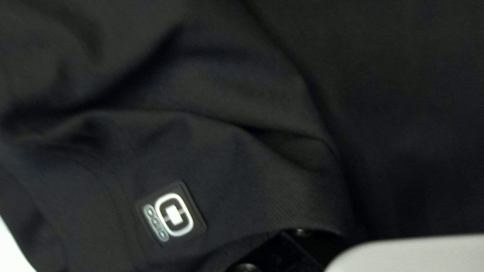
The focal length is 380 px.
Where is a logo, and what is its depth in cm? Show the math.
Position in the image: (168, 211)
Edges: (158, 191), (183, 240)
Span in the image = sqrt((183 - 158)^2 + (240 - 191)^2) = 55 px
Real span ≈ 2.1 cm
Depth = focal length * real span / span in the image = 380 * 2.1 / 55 = 14.5 cm
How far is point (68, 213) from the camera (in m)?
0.151
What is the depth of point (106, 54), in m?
0.137
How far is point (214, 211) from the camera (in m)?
0.143
